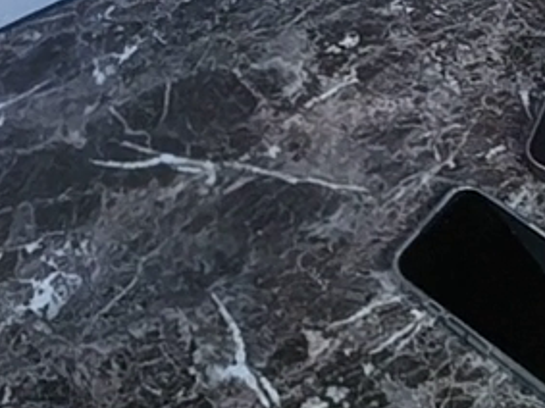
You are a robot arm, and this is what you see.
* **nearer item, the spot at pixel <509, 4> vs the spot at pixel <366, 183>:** spot at pixel <366, 183>
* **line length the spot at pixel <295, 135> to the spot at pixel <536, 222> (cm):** 16
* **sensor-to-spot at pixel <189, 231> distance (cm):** 37
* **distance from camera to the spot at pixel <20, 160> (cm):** 41
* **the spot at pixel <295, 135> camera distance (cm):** 41
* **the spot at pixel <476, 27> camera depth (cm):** 45
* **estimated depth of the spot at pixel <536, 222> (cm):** 36
